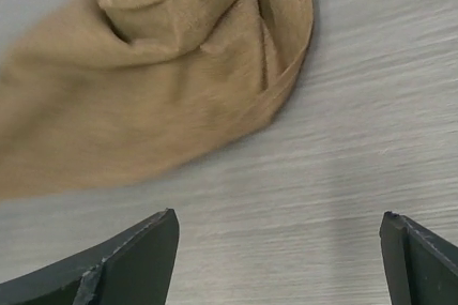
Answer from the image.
Q1. lateral offset of the cloth at pixel (172, 60) from the gripper fingers? No need to be exact. Tell me briefly.
A1. 4 inches to the left.

Q2. Please estimate how far the cloth at pixel (172, 60) lies ahead of the gripper tips along its pointing axis. No need to be exact. Tell me briefly.
A2. Estimated 9 inches.

